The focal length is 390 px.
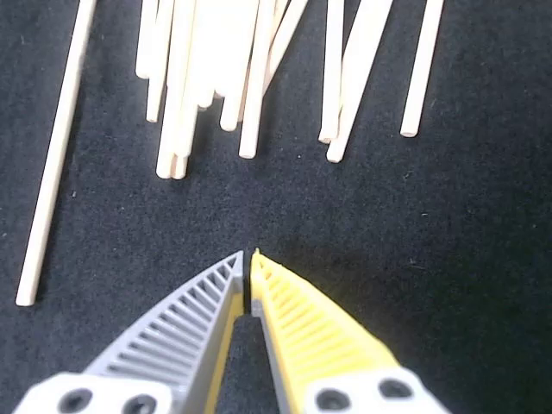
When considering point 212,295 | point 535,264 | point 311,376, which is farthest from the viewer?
point 535,264

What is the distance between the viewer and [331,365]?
0.083 meters

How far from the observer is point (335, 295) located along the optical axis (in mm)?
141

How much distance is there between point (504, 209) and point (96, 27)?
174 millimetres

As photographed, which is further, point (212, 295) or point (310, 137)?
point (310, 137)

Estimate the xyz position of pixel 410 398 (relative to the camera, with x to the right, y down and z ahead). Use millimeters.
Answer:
(26, 35, 70)

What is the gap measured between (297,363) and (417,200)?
84 millimetres

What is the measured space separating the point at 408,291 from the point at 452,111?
0.226ft

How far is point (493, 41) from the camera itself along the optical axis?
15.0 centimetres

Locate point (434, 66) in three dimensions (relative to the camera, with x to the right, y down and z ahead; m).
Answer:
(0.064, -0.052, 0.150)

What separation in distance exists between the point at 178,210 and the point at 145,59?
0.203ft

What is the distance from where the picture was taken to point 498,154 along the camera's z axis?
144mm

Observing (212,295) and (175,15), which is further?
(175,15)

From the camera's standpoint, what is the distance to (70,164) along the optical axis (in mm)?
155

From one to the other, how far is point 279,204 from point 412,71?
0.237 feet

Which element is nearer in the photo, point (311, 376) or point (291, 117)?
point (311, 376)

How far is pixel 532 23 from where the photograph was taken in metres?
0.150

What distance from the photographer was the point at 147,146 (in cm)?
15.4

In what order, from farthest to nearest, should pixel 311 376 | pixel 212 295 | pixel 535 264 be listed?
pixel 535 264 > pixel 212 295 > pixel 311 376

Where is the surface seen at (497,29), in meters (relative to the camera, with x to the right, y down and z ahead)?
(0.088, -0.066, 0.151)

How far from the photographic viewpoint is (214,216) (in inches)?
5.85

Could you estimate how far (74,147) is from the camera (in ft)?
0.513

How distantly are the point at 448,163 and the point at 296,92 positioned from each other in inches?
2.47
